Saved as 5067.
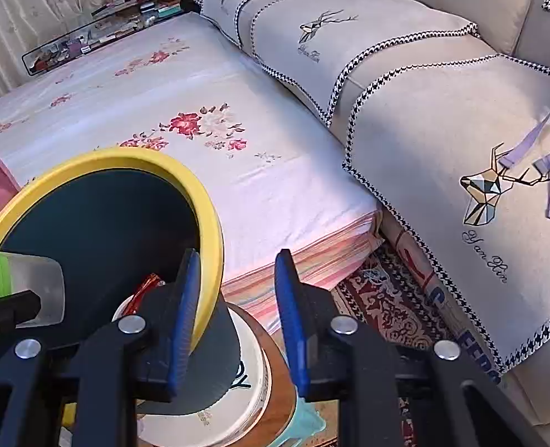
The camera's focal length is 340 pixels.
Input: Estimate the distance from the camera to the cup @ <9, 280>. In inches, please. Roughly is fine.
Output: 6 inches.
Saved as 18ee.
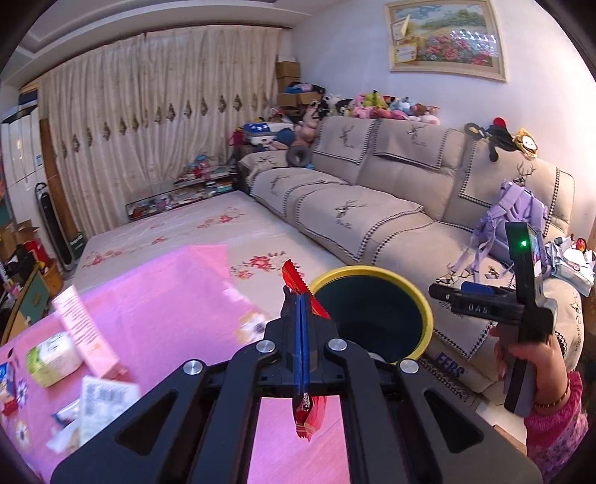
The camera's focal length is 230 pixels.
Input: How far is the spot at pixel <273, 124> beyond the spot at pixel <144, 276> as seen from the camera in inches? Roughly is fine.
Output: 70 inches, approximately.
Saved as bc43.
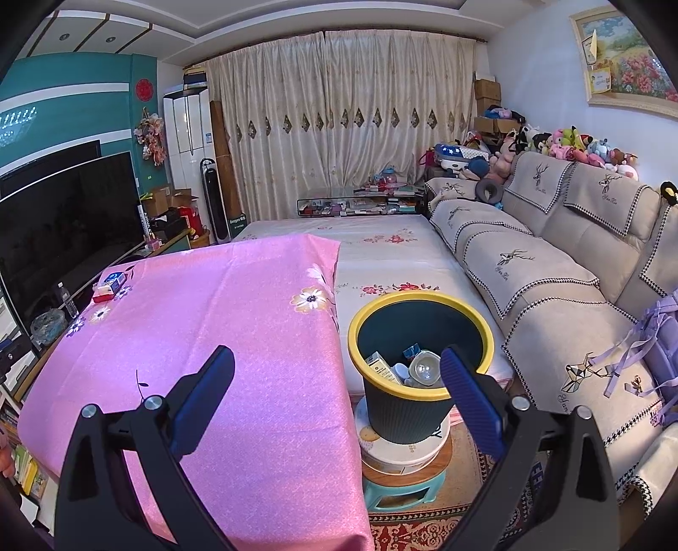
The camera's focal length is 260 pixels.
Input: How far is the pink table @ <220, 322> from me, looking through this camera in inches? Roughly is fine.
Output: Its depth is about 15 inches.
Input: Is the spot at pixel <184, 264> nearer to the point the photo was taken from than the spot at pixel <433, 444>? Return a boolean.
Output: false
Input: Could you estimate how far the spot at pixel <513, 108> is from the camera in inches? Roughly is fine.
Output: Maybe 68 inches.
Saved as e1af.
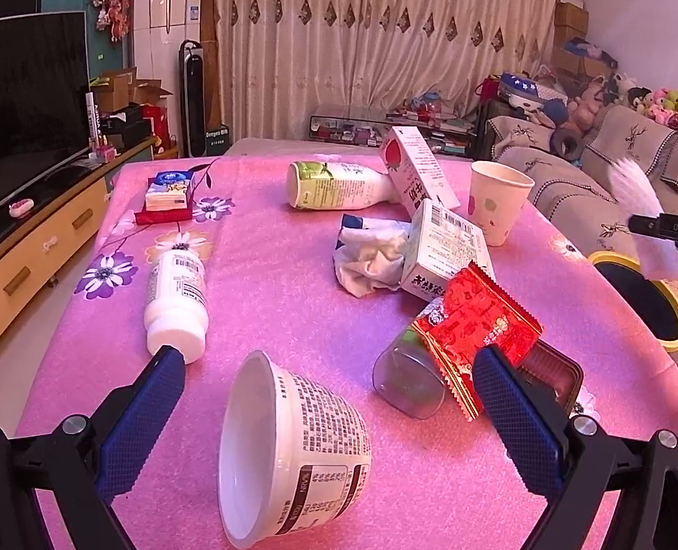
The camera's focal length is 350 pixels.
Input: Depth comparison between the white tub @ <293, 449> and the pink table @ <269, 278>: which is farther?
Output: The pink table is further away.
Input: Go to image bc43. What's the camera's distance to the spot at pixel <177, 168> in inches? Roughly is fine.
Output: I'd estimate 87 inches.
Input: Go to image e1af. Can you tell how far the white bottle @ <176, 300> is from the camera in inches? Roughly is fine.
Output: It's 9 inches away.
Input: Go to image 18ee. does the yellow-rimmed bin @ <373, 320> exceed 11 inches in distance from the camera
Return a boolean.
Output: true
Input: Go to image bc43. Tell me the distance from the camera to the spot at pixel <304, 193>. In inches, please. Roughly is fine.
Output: Roughly 117 inches.
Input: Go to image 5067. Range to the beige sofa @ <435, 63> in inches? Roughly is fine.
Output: Approximately 27 inches.
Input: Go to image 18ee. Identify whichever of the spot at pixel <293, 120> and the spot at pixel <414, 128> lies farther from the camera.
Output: The spot at pixel <293, 120> lies farther out.
